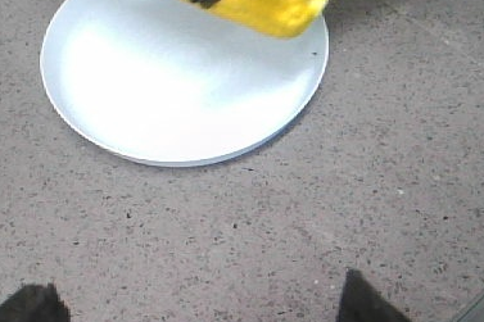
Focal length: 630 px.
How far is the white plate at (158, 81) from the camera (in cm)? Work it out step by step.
Physical span: about 17.2 cm
Opposite edges: (43, 46), (303, 106)
Apparent span = sqrt((303 - 43)^2 + (106 - 46)^2) = 267 px
Distance = focal length * physical span / apparent span = 630 * 17.2 / 267 = 40.6 cm
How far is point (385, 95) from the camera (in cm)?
39.3
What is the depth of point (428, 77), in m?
0.398
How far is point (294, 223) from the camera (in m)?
0.351
